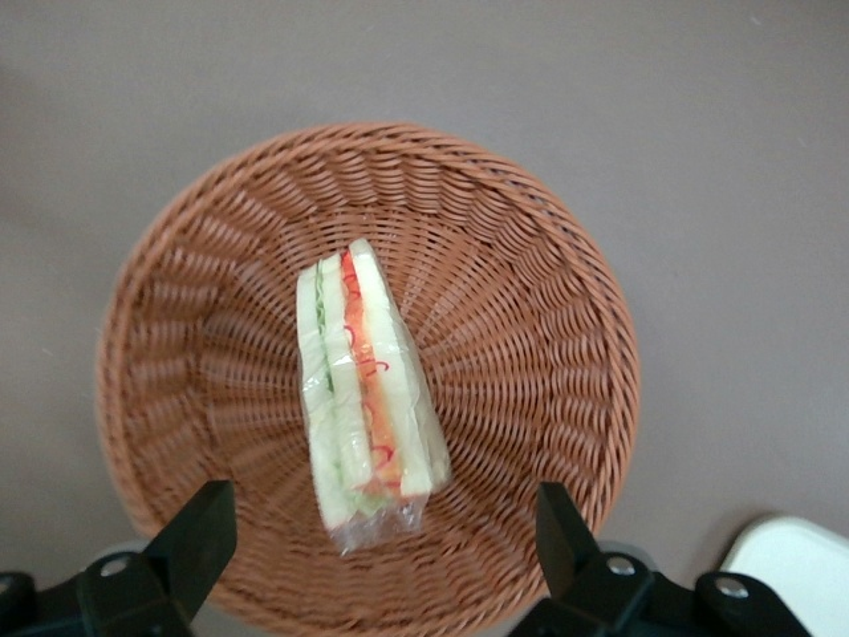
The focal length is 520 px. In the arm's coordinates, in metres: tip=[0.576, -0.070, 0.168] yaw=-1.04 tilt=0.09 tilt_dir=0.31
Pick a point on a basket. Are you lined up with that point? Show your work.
Basket: pixel (508, 297)
Where the gripper would land: (395, 442)
Offset right in the image ≈ 0.066 m
Offset up in the image ≈ 0.057 m
Image right, in the arm's axes = (cos(yaw), sin(yaw)) = (cos(-1.04), sin(-1.04)) = (0.506, -0.862)
Image up, in the arm's axes = (-sin(yaw), cos(yaw)) = (0.862, 0.506)
Move = offset right · image right + offset up · image up = 0.066 · (0.506, -0.862) + 0.057 · (0.862, 0.506) = (0.083, -0.028) m
New position = tip + move = (0.576, -0.070) + (0.083, -0.028) = (0.659, -0.098) m
Length of the move = √(0.083² + (-0.028)²) = 0.088 m
Lined up (within 0.02 m)? 0.088 ≥ 0.02, so no
